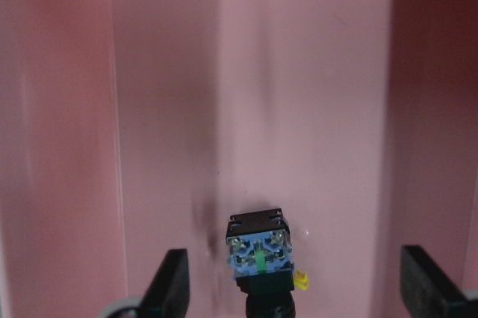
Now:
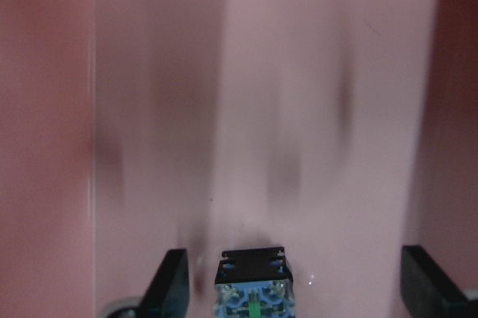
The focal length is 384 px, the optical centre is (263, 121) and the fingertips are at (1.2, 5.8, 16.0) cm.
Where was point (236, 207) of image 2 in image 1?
[239, 178]
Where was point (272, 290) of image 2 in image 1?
[273, 239]
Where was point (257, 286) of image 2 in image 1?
[260, 237]
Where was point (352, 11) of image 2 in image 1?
[324, 8]
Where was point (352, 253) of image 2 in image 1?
[338, 208]
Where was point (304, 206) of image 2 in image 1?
[296, 172]
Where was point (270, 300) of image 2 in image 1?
[272, 248]
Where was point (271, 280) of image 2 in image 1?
[271, 230]
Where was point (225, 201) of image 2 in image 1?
[230, 173]
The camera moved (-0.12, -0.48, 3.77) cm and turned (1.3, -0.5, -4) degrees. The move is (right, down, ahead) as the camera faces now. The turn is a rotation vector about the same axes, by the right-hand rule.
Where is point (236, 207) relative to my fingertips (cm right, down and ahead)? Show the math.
In image 1: (239, 178)
Lens distortion: small
Without the rotation = (239, 178) rotated by (-1.3, 0.5, 4) degrees = (238, 185)
Disparity in y = 185 - 207 = -22 px
Pixels from centre = 185 - 121 = 64 px
Depth = (focal length * move down - pixels from centre * move ahead) / disparity = (384 * (-0.48) - 64 * 3.77) / (-22) = (-184.32 - 241.28) / (-22) = -425.6 / (-22) = 19.3 cm
Right of the camera = (x - centre x) * depth / focal length = (236 - 263) * 19.3 / 384 = -1.4 cm
Down from the camera = (y - centre y) * depth / focal length = (207 - 121) * 19.3 / 384 = 4.3 cm
Offset = (right, down, depth) - fingertips = (-1.4, 4.3, 19.3) - (1.2, 5.8, 16.0) = (-2.6, -1.5, 3.3) cm
Between the fingers? no
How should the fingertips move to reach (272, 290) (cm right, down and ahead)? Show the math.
In image 1: (273, 239)
Lens distortion: small
Without the rotation = (273, 239) rotated by (-1.3, 0.5, 4) degrees = (268, 249)
Disparity in y = 249 - 290 = -41 px
Pixels from centre = 249 - 121 = 128 px
Depth = (focal length * move down - pixels from centre * move ahead) / disparity = (384 * (-0.48) - 128 * 3.77) / (-41) = (-184.32 - 482.56) / (-41) = -666.88 / (-41) = 16.3 cm
Right of the camera = (x - centre x) * depth / focal length = (272 - 263) * 16.3 / 384 = 0.4 cm
Down from the camera = (y - centre y) * depth / focal length = (290 - 121) * 16.3 / 384 = 7.2 cm
Offset = (right, down, depth) - fingertips = (0.4, 7.2, 16.3) - (1.2, 5.8, 16.0) = (-0.8, 1.4, 0.3) cm
Between the fingers? maybe
